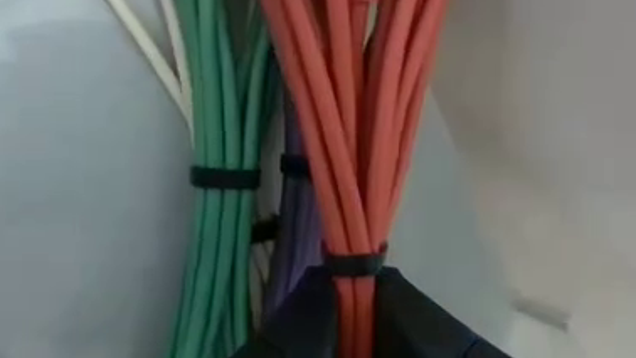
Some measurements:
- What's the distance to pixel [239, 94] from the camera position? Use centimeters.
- About 11.8 cm
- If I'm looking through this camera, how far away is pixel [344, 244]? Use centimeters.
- About 9.5 cm
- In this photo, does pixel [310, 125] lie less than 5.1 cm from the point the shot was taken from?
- No
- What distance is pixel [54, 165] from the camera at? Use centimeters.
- About 11.1 cm
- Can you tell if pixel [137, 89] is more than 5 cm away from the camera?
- Yes
